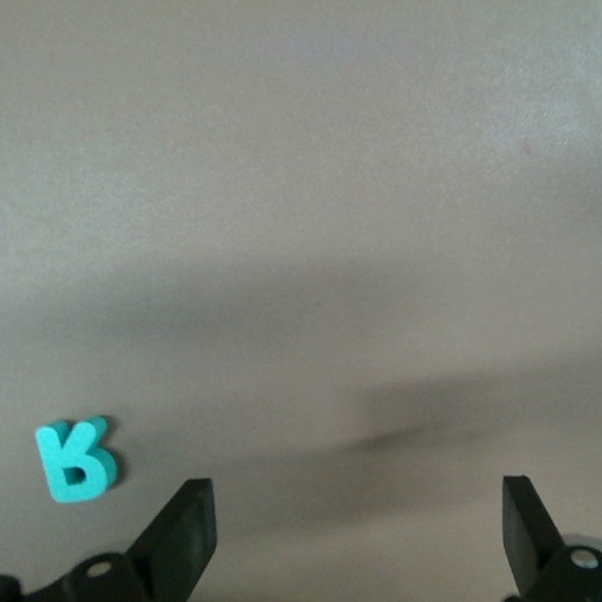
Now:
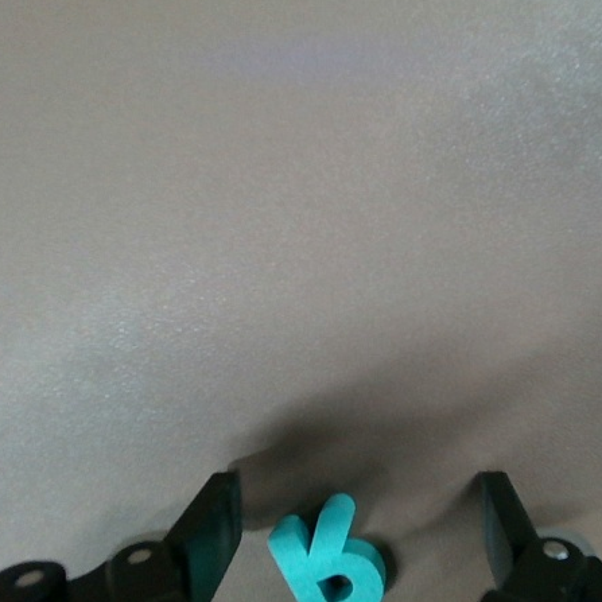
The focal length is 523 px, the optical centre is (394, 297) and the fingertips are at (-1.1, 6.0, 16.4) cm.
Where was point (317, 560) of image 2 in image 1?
[66, 454]
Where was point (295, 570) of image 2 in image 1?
[49, 456]
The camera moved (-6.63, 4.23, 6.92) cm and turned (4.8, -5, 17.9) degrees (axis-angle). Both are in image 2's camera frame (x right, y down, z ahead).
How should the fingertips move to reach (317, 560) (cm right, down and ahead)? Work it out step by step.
Same point in image 1: (66, 454)
Lens distortion: small
Without the rotation = (66, 454) rotated by (-4.8, 5, -17.9) degrees = (184, 581)
Parallax in x = 184 - 317 = -133 px
Pixels from centre = 184 - 394 = -210 px
Depth = (focal length · move right - pixels from centre · move ahead) / parallax = (523 · (-6.63) - (-210) · 6.92) / (-133) = (-3467.49 - (-1453.2)) / (-133) = -2014.29 / (-133) = 15.1 cm
Right of the camera = (x - centre x) · depth / focal length = (317 - 394) · 15.1 / 523 = -2.2 cm
Down from the camera = (y - centre y) · depth / focal length = (560 - 297) · 15.1 / 523 = 7.6 cm
Offset = (right, down, depth) - fingertips = (-2.2, 7.6, 15.1) - (-1.1, 6.0, 16.4) = (-1.1, 1.6, -1.3) cm
Between the fingers? maybe
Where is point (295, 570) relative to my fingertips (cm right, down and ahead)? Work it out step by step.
Same point in image 1: (49, 456)
Lens distortion: small
Without the rotation = (49, 456) rotated by (-4.8, 5, -17.9) degrees = (169, 587)
Parallax in x = 169 - 295 = -126 px
Pixels from centre = 169 - 394 = -225 px
Depth = (focal length · move right - pixels from centre · move ahead) / parallax = (523 · (-6.63) - (-225) · 6.92) / (-126) = (-3467.49 - (-1557)) / (-126) = -1910.49 / (-126) = 15.2 cm
Right of the camera = (x - centre x) · depth / focal length = (295 - 394) · 15.2 / 523 = -2.9 cm
Down from the camera = (y - centre y) · depth / focal length = (570 - 297) · 15.2 / 523 = 7.9 cm
Offset = (right, down, depth) - fingertips = (-2.9, 7.9, 15.2) - (-1.1, 6.0, 16.4) = (-1.8, 1.9, -1.2) cm
Between the fingers? no
